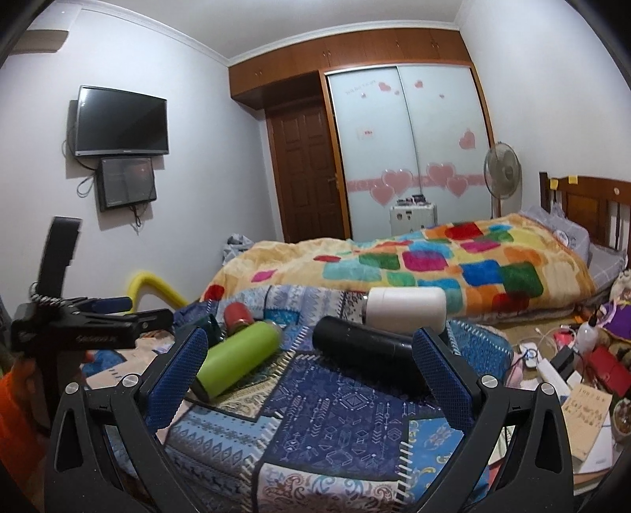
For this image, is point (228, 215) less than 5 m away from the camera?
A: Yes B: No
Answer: A
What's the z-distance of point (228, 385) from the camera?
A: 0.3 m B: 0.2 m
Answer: A
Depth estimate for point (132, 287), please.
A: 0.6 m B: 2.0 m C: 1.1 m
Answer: C
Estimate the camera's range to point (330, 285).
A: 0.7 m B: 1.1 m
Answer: A
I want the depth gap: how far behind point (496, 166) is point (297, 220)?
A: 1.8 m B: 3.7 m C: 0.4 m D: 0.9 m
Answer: A
